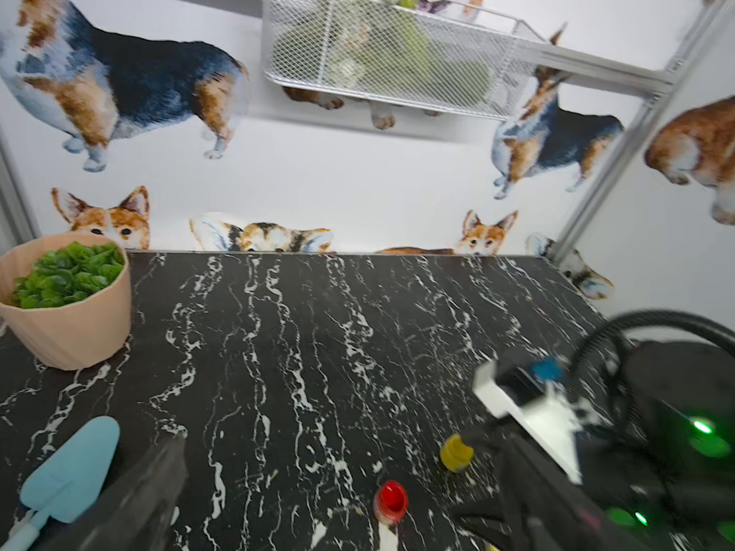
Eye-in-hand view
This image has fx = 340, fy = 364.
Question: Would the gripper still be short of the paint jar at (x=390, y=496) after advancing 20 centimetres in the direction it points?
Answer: Nope

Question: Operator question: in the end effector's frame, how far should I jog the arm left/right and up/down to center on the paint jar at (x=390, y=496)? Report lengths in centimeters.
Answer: 5.2 centimetres to the right, 30.7 centimetres down

